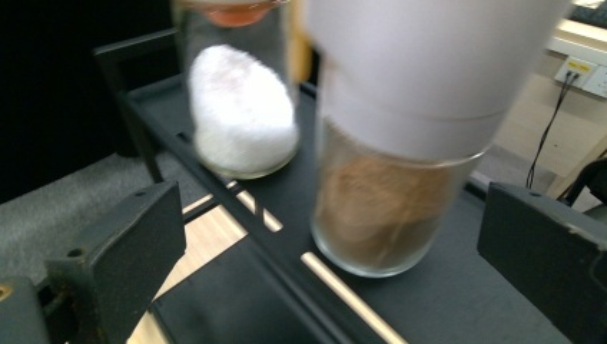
(1) How far does the white jar located at (x=244, y=122) lie from the point of view of this shot?
Solution: 17.9 cm
(2) How far back from pixel (x=488, y=221) is pixel (x=567, y=96) along the optical axis?
Solution: 107.3 cm
(3) Can you tell how much farther the camera is from pixel (x=599, y=119) than from pixel (x=169, y=316)?
Solution: 72.4 cm
